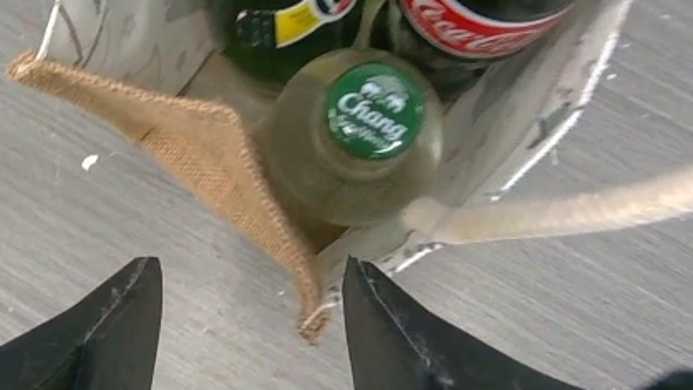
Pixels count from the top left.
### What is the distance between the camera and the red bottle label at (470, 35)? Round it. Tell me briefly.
The distance from the camera to the red bottle label at (470, 35) is 21cm.

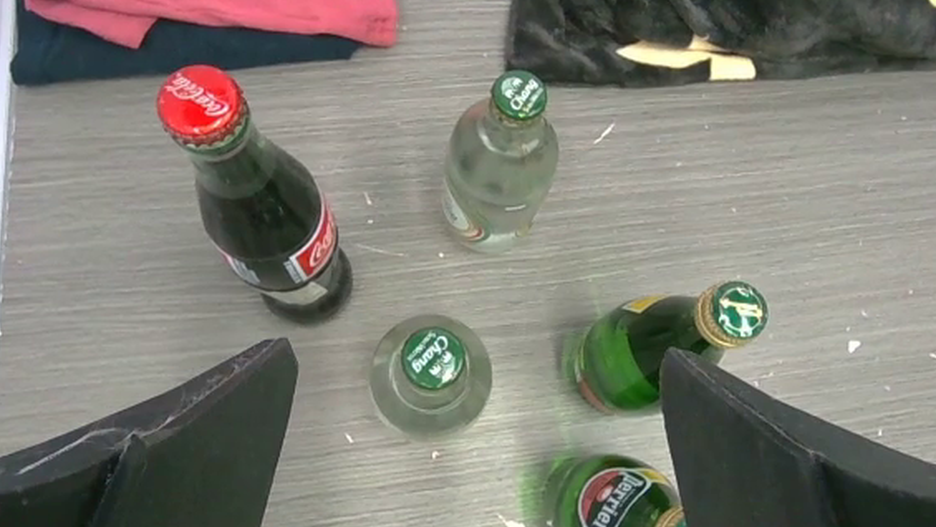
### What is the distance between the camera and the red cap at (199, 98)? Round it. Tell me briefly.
The distance from the camera to the red cap at (199, 98) is 21cm.

